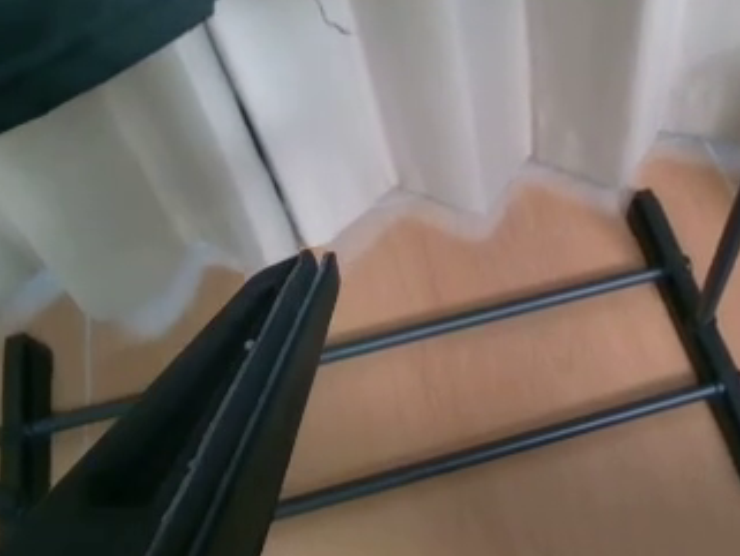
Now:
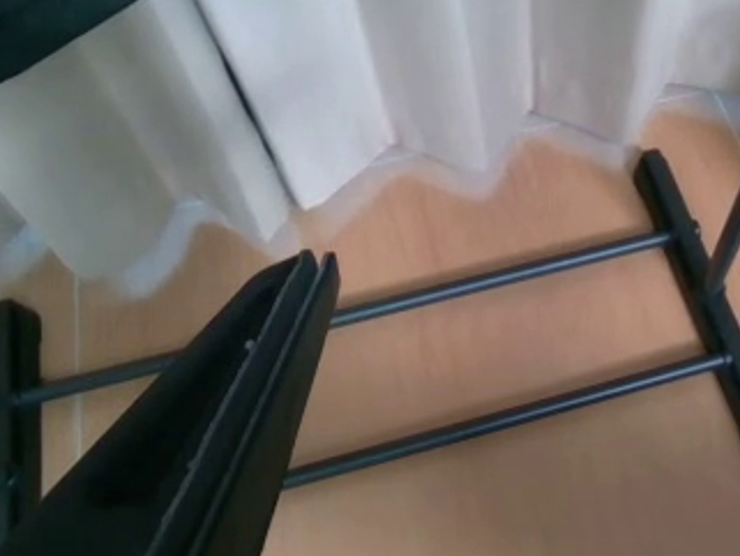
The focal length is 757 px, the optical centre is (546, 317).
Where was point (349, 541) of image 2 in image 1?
out of view
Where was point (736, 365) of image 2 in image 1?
[728, 394]
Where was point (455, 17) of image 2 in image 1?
[456, 64]
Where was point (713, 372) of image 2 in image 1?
[706, 401]
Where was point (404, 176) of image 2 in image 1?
[406, 217]
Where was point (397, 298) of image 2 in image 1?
[399, 332]
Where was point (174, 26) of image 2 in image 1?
[195, 71]
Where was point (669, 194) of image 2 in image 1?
[661, 232]
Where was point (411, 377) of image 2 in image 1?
[412, 408]
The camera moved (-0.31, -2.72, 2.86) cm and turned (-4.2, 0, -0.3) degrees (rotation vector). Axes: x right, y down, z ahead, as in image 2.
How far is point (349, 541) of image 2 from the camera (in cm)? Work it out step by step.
Match in image 1: out of view, so can't triangulate
Depth by eye ≈ 77.9 cm
